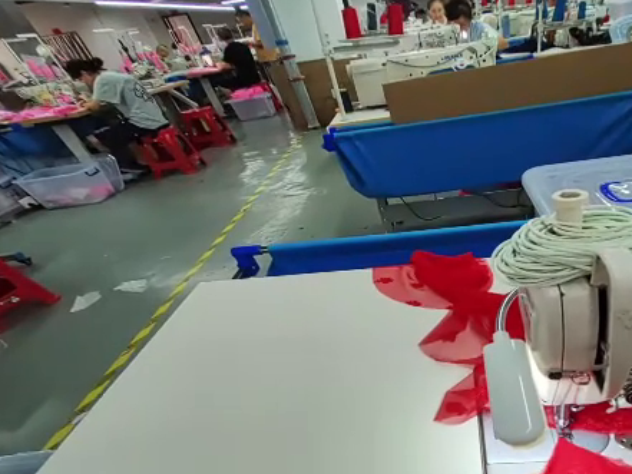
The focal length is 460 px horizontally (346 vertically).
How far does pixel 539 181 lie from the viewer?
1.196 meters

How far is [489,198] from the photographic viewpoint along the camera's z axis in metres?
2.095

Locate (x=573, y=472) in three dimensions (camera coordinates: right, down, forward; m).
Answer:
(0.180, 0.223, 0.263)

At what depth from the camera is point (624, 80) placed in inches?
58.33

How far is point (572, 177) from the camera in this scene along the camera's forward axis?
3.834 ft

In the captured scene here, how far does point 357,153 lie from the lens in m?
1.688

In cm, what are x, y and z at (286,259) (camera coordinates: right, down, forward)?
(-4.7, 5.5, 84.4)

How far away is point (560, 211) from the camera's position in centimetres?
20.6

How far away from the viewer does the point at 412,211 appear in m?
2.206

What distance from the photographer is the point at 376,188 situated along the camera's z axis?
6.450 feet

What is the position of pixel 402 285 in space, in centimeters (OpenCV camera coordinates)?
(11.3, 8.3, 58.8)

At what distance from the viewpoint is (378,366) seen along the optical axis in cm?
43.6
